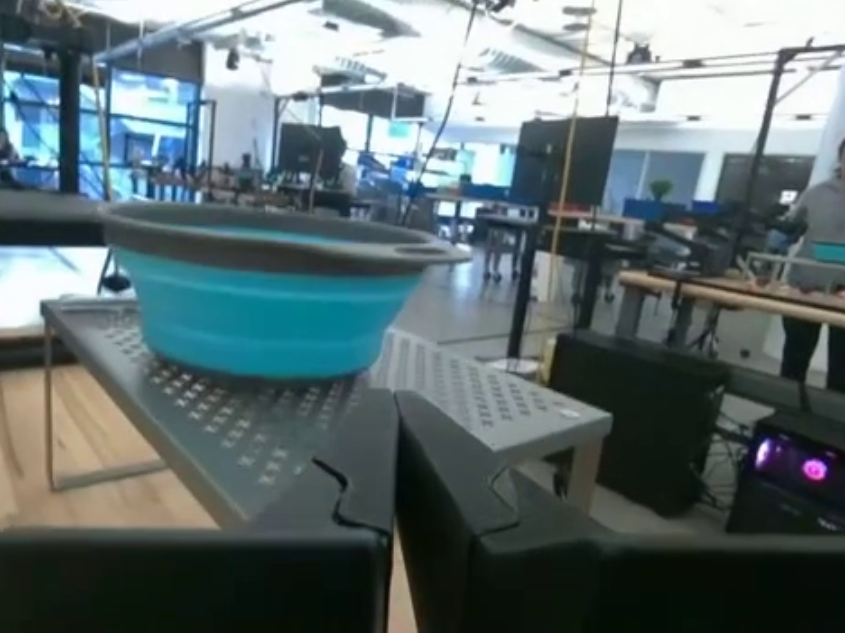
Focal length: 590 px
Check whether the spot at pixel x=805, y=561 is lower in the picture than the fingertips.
Yes
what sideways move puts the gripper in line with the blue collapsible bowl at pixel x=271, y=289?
Left by 0.044 metres
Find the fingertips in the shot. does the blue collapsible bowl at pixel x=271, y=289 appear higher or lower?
Higher
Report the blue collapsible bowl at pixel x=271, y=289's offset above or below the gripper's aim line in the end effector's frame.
Down by 0.026 metres
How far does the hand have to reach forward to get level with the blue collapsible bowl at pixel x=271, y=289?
About 0.151 metres
